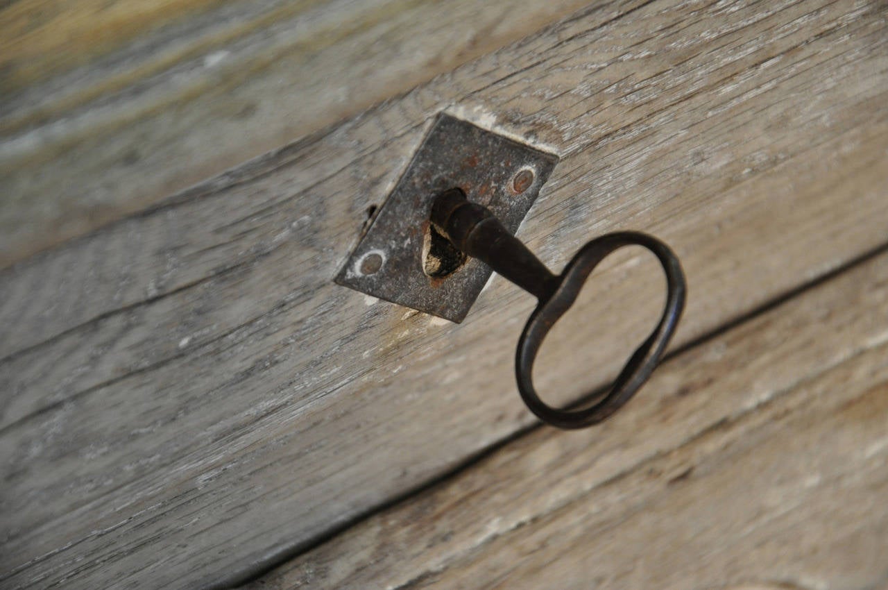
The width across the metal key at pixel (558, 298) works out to 3.4 centimeters.
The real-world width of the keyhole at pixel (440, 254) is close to 0.8 centimeters.
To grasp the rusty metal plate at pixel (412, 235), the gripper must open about 2.6 centimeters.
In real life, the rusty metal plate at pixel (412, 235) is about 4.2 centimeters long.
